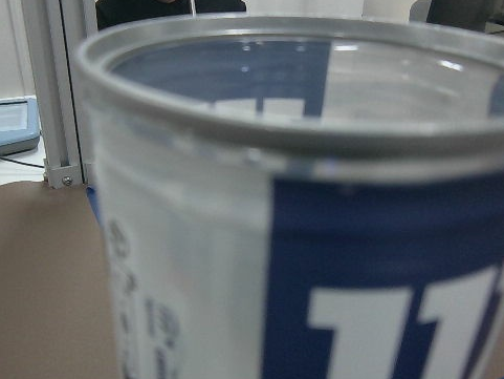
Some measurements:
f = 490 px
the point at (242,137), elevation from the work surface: 203 mm
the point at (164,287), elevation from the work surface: 156 mm
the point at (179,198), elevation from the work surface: 186 mm
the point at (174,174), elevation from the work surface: 191 mm
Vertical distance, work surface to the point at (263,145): 202 mm
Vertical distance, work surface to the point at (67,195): 0 mm
